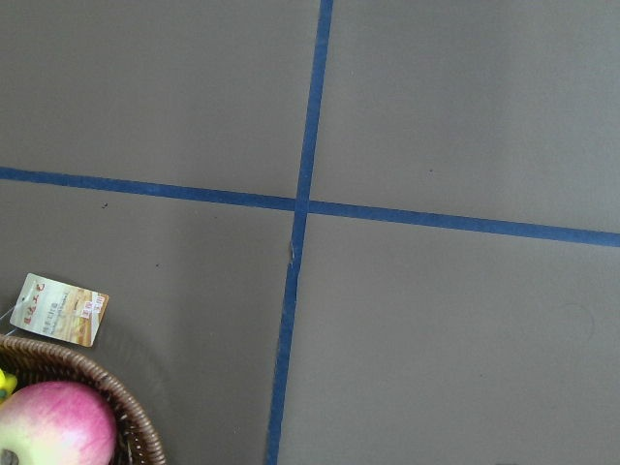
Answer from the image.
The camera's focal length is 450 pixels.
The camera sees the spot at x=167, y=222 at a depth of 14.1 in.
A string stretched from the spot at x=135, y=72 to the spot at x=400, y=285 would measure 10.8 in.
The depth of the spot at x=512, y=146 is 13.4 in.
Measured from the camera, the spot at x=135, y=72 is 14.4 in away.
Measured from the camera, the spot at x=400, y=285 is 13.5 in away.
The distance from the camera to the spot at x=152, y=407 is 13.9 in.
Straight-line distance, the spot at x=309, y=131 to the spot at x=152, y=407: 9.9 in.
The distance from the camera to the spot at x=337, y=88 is 13.8 in.
